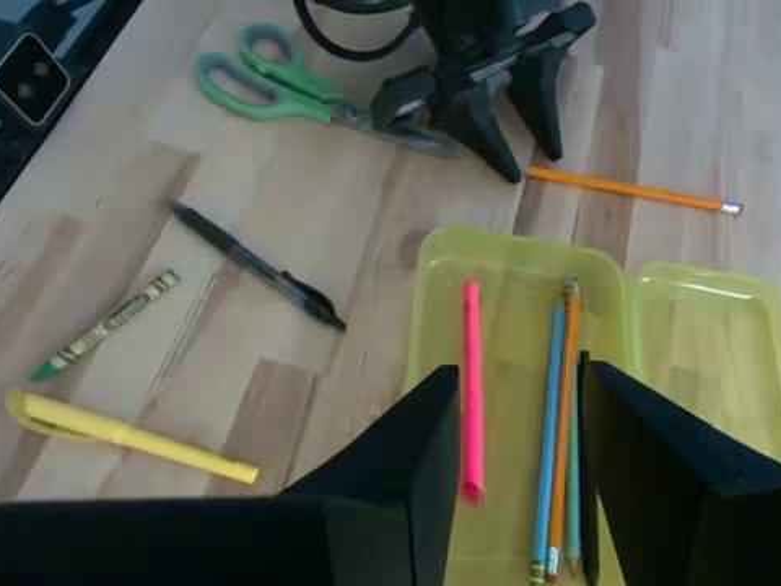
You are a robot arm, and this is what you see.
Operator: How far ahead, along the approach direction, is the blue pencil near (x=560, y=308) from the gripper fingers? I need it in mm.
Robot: 238 mm
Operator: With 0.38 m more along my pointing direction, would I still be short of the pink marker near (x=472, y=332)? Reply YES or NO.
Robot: NO
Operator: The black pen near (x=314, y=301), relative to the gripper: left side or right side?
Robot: left
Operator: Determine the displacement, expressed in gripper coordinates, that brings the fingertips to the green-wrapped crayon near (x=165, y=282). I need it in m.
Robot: left by 0.197 m; down by 0.051 m; forward by 0.205 m
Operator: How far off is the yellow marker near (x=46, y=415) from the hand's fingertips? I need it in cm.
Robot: 29.5 cm
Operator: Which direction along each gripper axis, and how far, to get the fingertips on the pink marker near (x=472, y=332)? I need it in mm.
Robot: left by 9 mm; down by 86 mm; forward by 210 mm
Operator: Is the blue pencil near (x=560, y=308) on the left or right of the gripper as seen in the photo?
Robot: right
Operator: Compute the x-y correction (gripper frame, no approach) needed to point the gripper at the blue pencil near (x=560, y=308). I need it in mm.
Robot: right by 51 mm; down by 81 mm
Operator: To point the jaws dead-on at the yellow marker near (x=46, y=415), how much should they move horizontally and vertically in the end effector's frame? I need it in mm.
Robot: left by 237 mm; down by 104 mm
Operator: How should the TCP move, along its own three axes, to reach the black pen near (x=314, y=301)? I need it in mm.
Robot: left by 109 mm; down by 66 mm; forward by 213 mm
